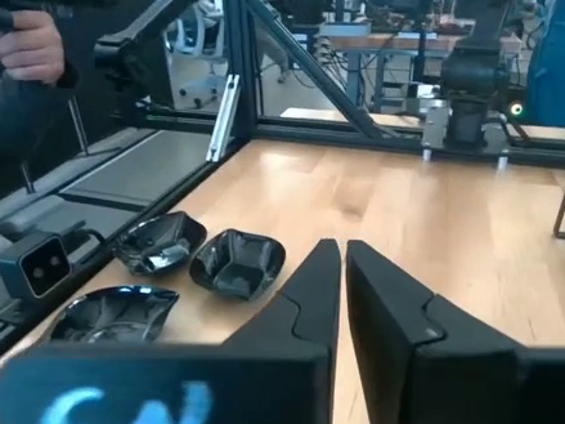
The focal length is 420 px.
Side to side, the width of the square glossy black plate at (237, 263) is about 77 mm.
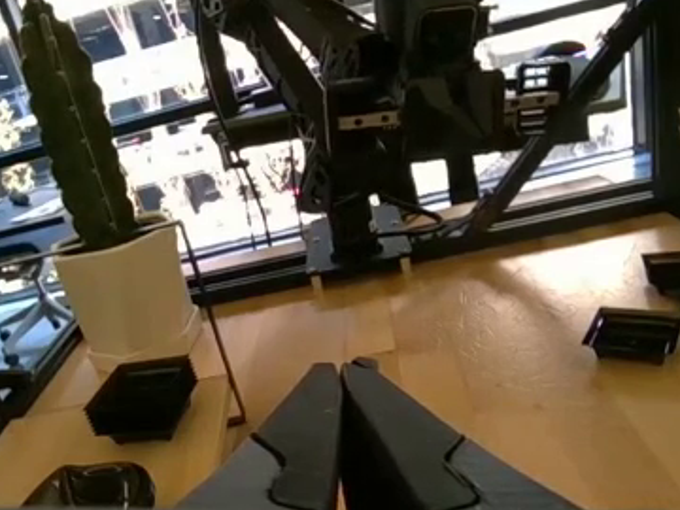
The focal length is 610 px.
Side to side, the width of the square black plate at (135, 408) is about 78 mm.
